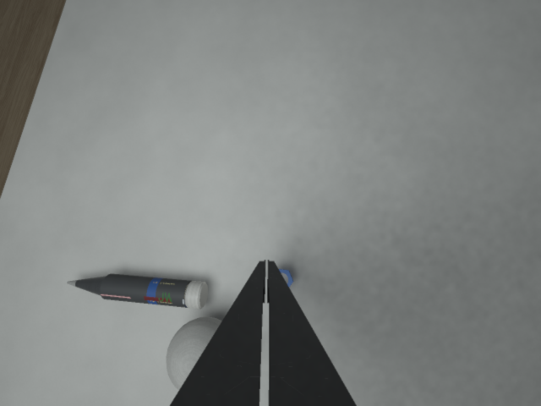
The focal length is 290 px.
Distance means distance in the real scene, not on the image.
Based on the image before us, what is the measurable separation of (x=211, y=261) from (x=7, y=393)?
6.31 inches

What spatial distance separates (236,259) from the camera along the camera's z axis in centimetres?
19.3

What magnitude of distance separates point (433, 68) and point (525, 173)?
0.299ft

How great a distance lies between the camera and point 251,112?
21.5 cm

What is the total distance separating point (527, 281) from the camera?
16.9cm

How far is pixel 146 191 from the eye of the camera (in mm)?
212

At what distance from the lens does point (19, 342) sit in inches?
7.84

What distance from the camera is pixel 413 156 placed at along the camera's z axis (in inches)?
7.58

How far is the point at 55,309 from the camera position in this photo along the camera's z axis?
20.1cm

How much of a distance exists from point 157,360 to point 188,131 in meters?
0.157

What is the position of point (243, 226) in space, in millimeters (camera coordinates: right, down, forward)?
(-19, 16, 197)

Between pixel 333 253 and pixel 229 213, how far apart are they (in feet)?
0.243

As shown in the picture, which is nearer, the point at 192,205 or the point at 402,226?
the point at 402,226

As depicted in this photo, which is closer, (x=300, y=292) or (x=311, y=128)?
(x=300, y=292)

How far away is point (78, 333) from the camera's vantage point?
0.195 m

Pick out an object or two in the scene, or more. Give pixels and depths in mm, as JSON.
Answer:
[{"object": "ball", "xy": [188, 348], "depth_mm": 148}, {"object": "marker", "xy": [146, 290], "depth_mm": 179}]

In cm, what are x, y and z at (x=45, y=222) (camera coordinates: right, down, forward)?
(-16.7, 1.4, 21.7)
